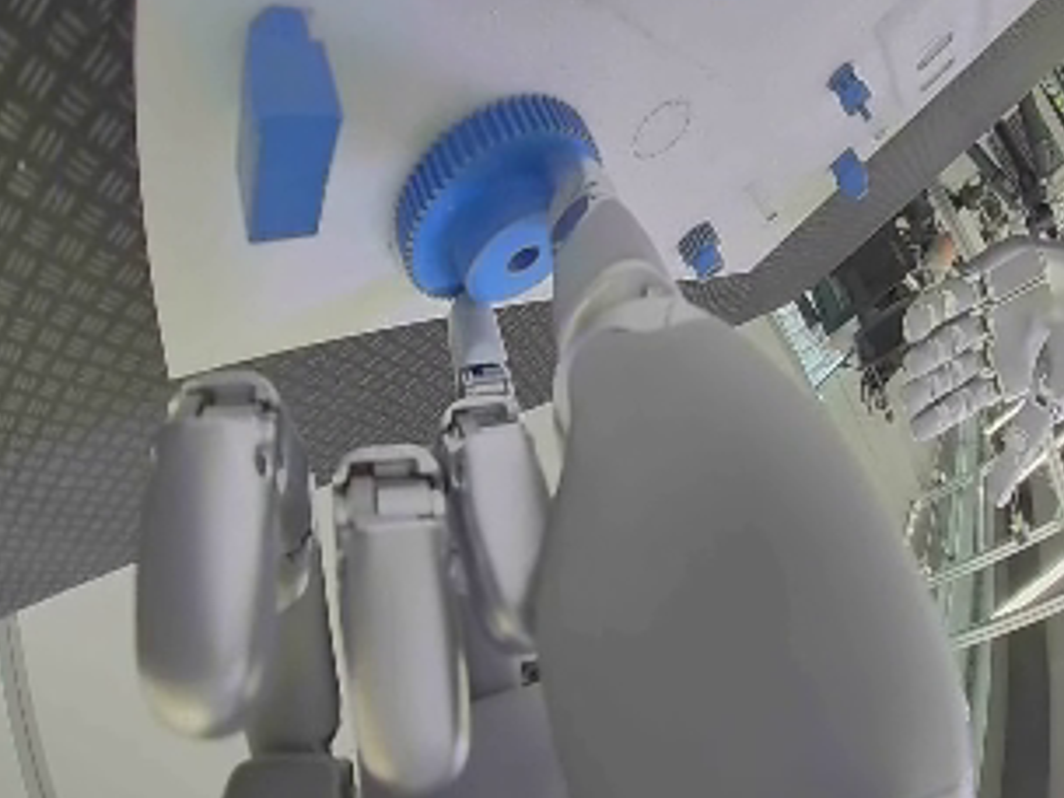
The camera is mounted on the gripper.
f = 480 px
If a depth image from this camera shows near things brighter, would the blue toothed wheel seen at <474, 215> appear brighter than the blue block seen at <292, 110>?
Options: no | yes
no
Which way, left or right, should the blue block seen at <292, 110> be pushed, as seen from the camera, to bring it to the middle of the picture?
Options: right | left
right
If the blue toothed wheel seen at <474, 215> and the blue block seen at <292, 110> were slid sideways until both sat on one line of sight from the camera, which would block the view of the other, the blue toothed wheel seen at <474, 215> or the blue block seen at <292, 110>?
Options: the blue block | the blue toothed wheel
the blue block
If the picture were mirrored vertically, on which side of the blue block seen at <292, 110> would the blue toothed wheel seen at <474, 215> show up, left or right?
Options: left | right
right
